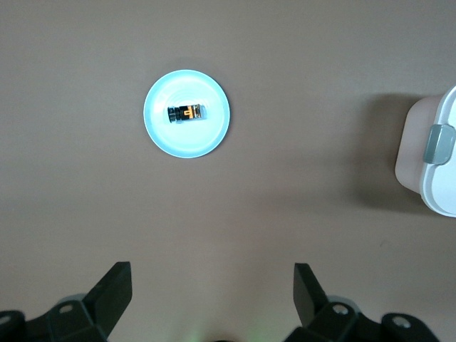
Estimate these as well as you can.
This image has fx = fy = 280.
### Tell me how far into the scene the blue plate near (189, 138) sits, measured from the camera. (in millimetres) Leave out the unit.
605

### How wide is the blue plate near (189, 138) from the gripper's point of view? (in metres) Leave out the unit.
0.183

